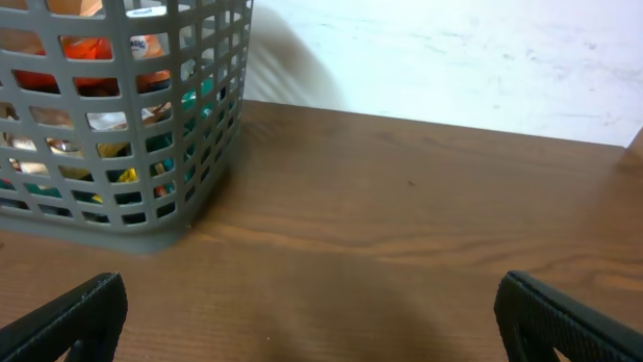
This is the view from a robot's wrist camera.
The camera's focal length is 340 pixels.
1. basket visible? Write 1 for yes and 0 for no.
1
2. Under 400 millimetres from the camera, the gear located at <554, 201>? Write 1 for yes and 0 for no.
no gear visible
